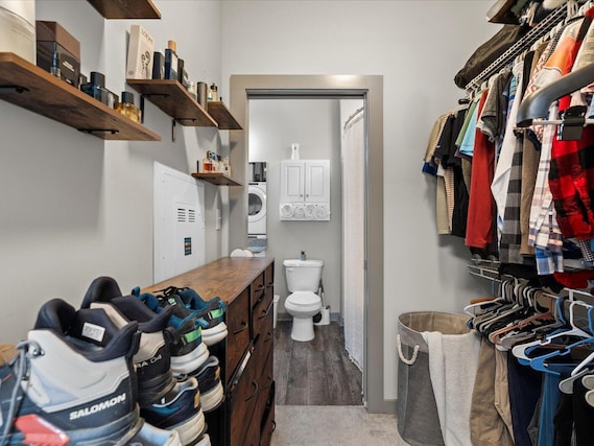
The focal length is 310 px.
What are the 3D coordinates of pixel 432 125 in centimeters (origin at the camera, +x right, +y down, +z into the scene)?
(91, -65, 206)

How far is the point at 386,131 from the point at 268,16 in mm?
1108

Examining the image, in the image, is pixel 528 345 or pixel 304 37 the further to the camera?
pixel 304 37

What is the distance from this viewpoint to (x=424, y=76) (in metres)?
2.07

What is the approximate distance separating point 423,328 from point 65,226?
2.02 m

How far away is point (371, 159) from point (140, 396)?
1.88 meters

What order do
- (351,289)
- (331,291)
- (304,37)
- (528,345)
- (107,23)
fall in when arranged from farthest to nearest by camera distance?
1. (331,291)
2. (351,289)
3. (304,37)
4. (528,345)
5. (107,23)

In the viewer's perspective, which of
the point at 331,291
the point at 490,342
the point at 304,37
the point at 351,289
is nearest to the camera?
the point at 490,342

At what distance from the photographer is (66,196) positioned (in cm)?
77

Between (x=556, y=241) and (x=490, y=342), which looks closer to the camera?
(x=556, y=241)

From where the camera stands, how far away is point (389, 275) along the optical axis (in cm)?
209

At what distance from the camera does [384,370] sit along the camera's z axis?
2063 mm

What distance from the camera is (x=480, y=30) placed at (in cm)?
207

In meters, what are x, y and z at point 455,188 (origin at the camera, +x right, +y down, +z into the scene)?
(0.96, -0.21, 1.85)

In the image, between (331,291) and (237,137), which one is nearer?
(237,137)

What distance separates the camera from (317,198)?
3542mm

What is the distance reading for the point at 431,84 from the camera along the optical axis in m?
2.07

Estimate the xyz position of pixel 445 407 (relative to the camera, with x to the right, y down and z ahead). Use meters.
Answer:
(0.79, 0.99, 1.64)

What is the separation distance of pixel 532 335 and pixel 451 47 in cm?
184

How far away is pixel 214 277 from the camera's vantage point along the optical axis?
4.14ft

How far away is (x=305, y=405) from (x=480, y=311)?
1274 millimetres

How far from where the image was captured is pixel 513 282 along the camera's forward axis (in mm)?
1647

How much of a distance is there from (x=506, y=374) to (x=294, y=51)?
87.0 inches
